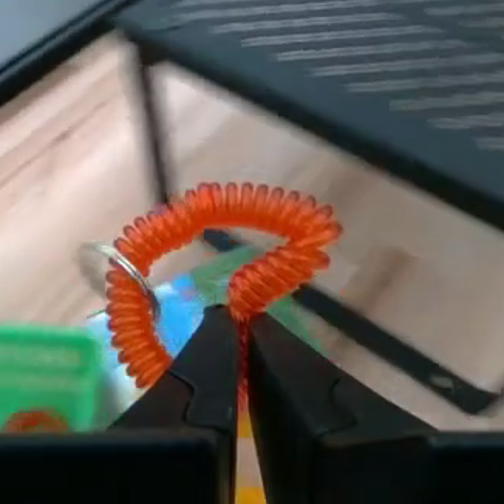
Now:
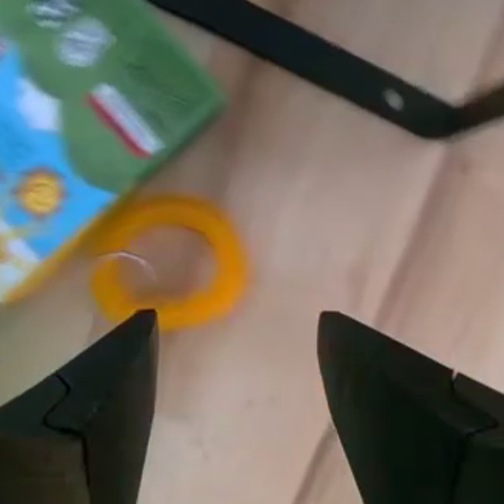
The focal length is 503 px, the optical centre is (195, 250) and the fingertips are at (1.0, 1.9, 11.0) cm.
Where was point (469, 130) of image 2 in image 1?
[497, 404]
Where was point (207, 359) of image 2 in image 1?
out of view
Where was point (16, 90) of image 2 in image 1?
[195, 317]
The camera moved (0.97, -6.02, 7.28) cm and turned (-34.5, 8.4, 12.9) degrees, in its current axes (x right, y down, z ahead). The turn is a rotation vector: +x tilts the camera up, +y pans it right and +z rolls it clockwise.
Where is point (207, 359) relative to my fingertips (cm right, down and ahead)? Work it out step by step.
Match in image 1: out of view, so can't triangulate
Estimated depth ≈ 17.7 cm
Right of the camera = (x - centre x) × depth / focal length = (207 - 195) × 17.7 / 503 = 0.4 cm
Down from the camera = (y - centre y) × depth / focal length = (359 - 250) × 17.7 / 503 = 3.8 cm
From the fingertips = (right, down, depth) - fingertips = (0.4, 3.8, 17.7) - (1.0, 1.9, 11.0) = (-0.6, 1.9, 6.7) cm
Is that point where the fingertips would close? no
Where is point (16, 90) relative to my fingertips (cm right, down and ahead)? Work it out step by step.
Match in image 1: (195, 317)
Lens distortion: small
With the camera's turn undone = (195, 317) rotated by (34.5, -8.4, -12.9) degrees = (94, 3)
Shift in y = 3 - 90 = -87 px
Pixels from centre = 3 - 250 = -247 px
Depth = (focal length × move down - pixels from centre × move ahead) / shift = (503 × (-6.02) - (-247) × 7.28) / (-87) = (-3028.06 - (-1798.16)) / (-87) = -1229.9 / (-87) = 14.1 cm
Right of the camera = (x - centre x) × depth / focal length = (16 - 195) × 14.1 / 503 = -5.0 cm
Down from the camera = (y - centre y) × depth / focal length = (90 - 250) × 14.1 / 503 = -4.5 cm
From the fingertips = (right, down, depth) - fingertips = (-5.0, -4.5, 14.1) - (1.0, 1.9, 11.0) = (-6.0, -6.4, 3.1) cm
Is that point where the fingertips would close? no
